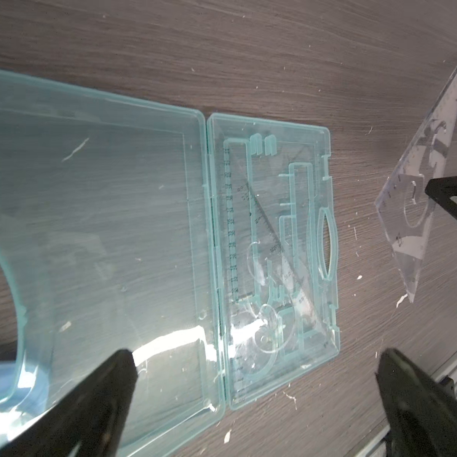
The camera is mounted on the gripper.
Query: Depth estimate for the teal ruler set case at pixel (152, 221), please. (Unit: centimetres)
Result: approximately 20.7 cm
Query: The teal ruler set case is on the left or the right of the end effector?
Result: left
